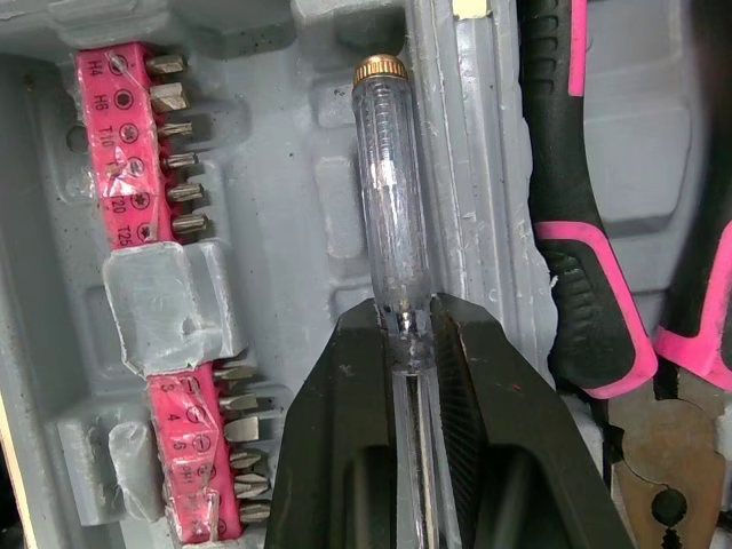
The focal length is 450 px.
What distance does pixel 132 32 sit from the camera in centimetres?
10.2

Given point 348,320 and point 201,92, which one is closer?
point 348,320

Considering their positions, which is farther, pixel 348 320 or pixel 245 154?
pixel 245 154

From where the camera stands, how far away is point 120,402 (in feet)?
0.394

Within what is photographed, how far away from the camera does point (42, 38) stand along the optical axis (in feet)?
0.338

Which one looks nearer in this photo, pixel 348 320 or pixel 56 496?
pixel 348 320

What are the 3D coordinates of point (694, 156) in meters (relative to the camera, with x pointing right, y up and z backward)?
(0.077, 0.027, -0.105)

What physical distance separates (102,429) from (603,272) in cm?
13.3

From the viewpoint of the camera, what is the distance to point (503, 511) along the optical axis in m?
0.061

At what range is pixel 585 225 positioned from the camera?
10.2 cm

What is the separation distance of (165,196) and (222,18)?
0.043 metres

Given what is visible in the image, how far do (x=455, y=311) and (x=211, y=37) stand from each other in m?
0.086

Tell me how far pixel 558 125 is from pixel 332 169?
0.175 feet

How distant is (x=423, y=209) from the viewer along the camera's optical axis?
0.340ft

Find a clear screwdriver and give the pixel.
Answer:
(387, 206)

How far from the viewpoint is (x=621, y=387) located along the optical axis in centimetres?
10.4

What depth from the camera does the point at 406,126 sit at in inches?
3.93

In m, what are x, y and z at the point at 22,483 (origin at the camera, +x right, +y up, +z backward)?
(-0.089, -0.054, -0.114)
